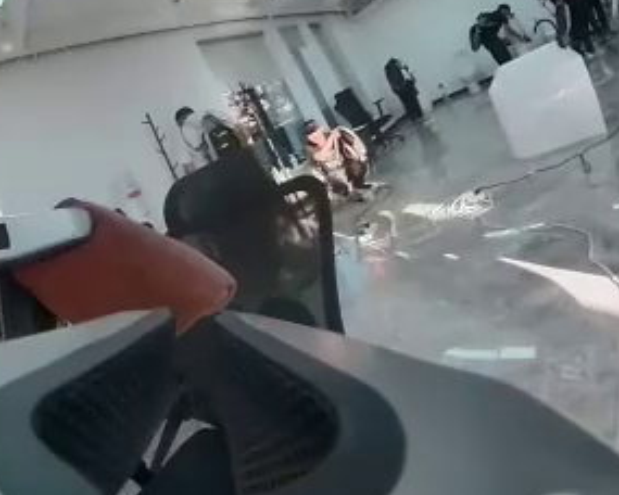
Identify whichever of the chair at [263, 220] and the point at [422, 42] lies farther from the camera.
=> The point at [422, 42].
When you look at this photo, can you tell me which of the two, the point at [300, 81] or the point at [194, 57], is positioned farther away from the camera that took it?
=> The point at [300, 81].
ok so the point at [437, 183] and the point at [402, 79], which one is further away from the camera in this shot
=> The point at [402, 79].
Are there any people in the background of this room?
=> Yes, there are several.
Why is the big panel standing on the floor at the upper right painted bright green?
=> That panel is actually white, not green.
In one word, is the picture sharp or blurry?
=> Blurry
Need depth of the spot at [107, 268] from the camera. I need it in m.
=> 0.19 m.
